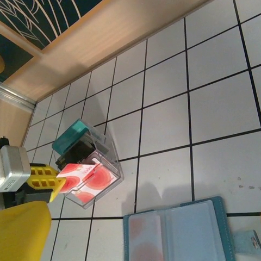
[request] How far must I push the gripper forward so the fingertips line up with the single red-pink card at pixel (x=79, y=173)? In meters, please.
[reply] 0.215 meters.
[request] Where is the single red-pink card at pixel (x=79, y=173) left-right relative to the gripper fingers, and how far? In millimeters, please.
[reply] 117 millimeters to the left.
